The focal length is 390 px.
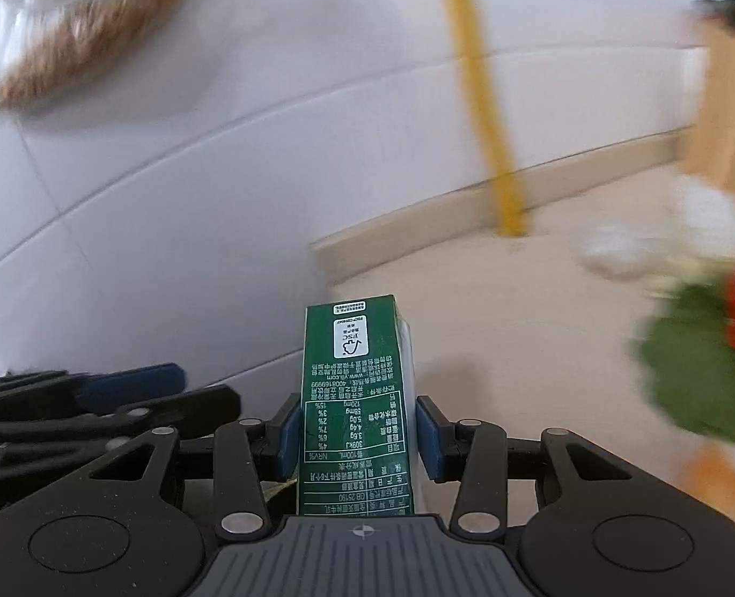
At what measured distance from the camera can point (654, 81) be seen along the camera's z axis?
364 millimetres

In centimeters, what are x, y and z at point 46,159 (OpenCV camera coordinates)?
(-27.5, -12.3, 24.6)

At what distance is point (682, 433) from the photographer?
0.571ft

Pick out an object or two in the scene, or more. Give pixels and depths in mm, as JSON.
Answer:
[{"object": "table", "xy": [498, 314], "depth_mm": 297}, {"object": "upright green carton", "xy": [356, 405], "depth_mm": 124}, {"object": "green leaf", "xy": [702, 373], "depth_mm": 181}]

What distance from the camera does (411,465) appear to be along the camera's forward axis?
0.109m

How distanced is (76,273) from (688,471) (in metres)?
0.503

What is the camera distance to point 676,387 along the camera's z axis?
19.1 cm

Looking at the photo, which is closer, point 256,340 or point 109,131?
point 109,131

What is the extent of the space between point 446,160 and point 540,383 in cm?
22.9

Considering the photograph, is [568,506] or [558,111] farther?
[558,111]

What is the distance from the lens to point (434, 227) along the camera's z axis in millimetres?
384

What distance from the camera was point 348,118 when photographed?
31.9 cm

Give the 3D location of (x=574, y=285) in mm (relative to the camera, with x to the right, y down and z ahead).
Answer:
(170, -12, 298)

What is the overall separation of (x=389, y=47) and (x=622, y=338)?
29.5 centimetres

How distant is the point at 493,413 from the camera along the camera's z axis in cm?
23.2

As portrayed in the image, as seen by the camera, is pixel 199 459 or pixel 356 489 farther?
pixel 356 489

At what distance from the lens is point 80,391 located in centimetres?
15.7

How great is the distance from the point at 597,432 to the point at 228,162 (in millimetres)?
337
